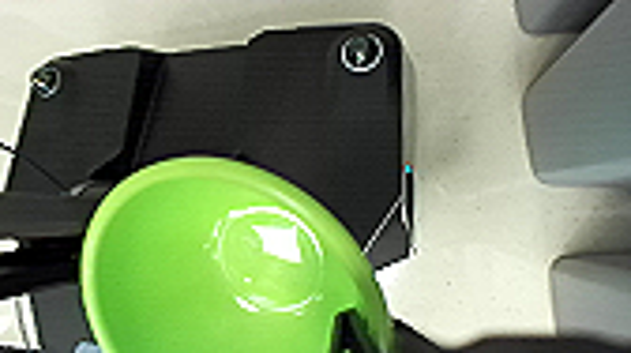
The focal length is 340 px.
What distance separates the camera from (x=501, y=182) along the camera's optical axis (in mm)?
669

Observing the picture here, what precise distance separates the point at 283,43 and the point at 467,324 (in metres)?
0.617

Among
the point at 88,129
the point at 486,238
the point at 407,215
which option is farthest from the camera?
the point at 486,238

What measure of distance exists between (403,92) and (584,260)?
422mm

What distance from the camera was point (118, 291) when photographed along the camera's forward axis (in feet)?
0.484

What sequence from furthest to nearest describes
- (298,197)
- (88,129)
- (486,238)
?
1. (486,238)
2. (88,129)
3. (298,197)

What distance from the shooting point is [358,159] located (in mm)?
434

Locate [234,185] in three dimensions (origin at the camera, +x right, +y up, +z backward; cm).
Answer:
(-3.4, -0.4, -14.5)

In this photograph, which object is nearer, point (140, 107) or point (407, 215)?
point (407, 215)

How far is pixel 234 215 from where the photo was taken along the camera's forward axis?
6.31 inches

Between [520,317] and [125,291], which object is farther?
[520,317]

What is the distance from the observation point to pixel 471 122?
693 millimetres

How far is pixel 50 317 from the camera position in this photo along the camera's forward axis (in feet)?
1.632

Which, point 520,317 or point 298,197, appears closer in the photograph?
point 298,197

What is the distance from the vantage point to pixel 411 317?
684 millimetres

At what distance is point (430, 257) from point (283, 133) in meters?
0.416

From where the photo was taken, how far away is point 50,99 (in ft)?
1.942

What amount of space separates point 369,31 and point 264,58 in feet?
0.506

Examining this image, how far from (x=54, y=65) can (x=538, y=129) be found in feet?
2.837

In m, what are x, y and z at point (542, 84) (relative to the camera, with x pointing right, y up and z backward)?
(0.395, 0.160, -0.587)

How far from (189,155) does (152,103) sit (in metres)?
0.133

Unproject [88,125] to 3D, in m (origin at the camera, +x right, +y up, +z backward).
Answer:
(-0.374, 0.084, -0.560)

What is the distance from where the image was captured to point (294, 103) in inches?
18.57
